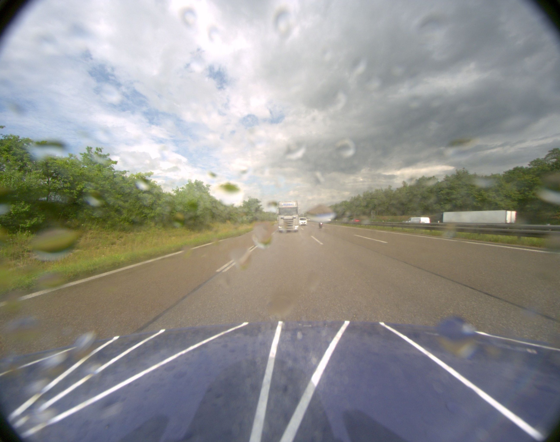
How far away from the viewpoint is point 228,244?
1376 cm

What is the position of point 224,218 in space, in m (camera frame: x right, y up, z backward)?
(-11.35, 1.01, -39.46)

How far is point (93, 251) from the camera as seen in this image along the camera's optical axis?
11.5 metres

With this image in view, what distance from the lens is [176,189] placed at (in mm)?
28280

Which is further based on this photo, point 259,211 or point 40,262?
point 259,211

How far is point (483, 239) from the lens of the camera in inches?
430

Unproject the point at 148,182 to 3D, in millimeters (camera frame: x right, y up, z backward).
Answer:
(-12999, 3994, -19360)

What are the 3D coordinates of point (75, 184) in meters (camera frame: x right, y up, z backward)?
(-12.71, 2.37, -12.17)

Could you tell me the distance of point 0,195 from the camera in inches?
350

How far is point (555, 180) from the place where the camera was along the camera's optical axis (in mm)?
41121

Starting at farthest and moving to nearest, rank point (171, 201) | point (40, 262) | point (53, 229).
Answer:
point (171, 201) > point (53, 229) > point (40, 262)

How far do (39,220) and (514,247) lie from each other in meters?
23.7

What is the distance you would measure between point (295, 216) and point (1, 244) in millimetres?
20891

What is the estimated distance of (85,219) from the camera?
1326 cm

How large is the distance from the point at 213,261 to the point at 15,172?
38.7 ft

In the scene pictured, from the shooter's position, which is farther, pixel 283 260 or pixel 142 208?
pixel 142 208

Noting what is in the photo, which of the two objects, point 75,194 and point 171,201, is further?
point 171,201

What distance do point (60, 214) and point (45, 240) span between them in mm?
3379

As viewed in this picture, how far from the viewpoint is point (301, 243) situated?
528 inches

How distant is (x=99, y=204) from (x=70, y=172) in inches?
111

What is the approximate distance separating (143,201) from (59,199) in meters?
5.94

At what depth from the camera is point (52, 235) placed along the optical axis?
36.4 ft

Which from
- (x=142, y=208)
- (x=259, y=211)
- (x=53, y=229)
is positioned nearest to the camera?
(x=53, y=229)
